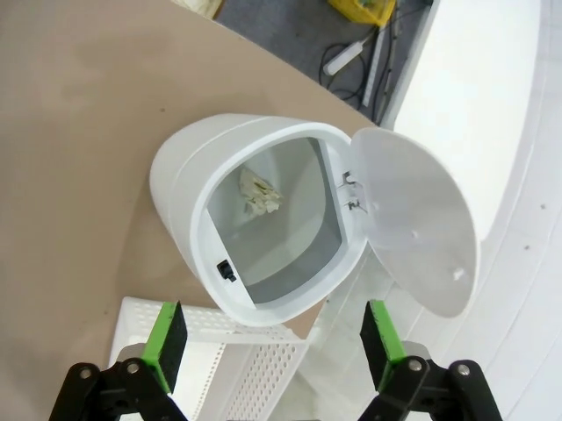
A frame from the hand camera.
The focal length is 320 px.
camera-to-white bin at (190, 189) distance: 170 millimetres.
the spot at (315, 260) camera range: 262 millimetres.
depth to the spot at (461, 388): 73 millimetres.
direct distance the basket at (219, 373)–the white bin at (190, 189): 331 millimetres.
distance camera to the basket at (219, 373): 404 millimetres.
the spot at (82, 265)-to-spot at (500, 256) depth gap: 776 millimetres.
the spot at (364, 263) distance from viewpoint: 1549 millimetres.
